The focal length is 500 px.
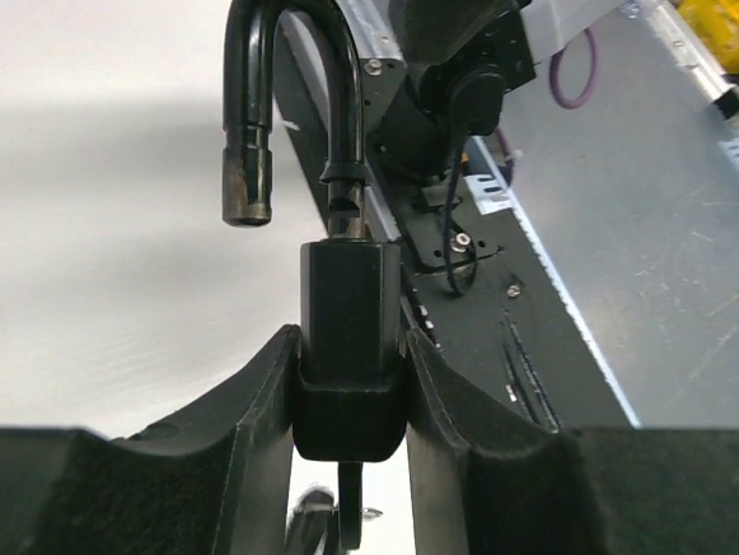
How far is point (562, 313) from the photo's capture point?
373 mm

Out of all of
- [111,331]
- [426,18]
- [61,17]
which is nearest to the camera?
[426,18]

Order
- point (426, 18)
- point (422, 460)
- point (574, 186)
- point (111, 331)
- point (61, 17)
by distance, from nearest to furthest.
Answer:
point (422, 460) → point (426, 18) → point (111, 331) → point (61, 17) → point (574, 186)

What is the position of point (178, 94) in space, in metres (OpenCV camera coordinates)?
(-0.137, -0.131, 0.349)

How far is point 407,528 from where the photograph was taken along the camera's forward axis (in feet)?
0.90

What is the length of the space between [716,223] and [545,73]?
0.760 feet

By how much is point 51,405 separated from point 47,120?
7.15 inches

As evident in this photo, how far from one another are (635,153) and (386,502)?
0.43m

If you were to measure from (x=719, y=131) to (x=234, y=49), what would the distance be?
2.234 ft

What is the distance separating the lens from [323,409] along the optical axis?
0.342ft

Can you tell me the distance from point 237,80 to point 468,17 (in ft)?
0.26

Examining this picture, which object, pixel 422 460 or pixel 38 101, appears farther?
pixel 38 101

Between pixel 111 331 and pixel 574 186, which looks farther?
pixel 574 186

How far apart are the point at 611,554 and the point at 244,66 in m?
0.08

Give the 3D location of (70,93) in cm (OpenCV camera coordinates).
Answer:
(-19.8, -12.2, 32.0)

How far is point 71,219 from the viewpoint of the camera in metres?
0.28

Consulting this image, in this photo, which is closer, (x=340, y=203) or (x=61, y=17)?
(x=340, y=203)

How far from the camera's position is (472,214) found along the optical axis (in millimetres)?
381

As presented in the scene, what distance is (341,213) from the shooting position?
11.1 cm

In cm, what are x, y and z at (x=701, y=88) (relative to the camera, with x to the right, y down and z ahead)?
(42.0, -23.9, 62.3)

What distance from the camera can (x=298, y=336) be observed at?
0.441ft

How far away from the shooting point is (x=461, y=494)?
2.53 inches

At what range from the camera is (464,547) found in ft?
0.23
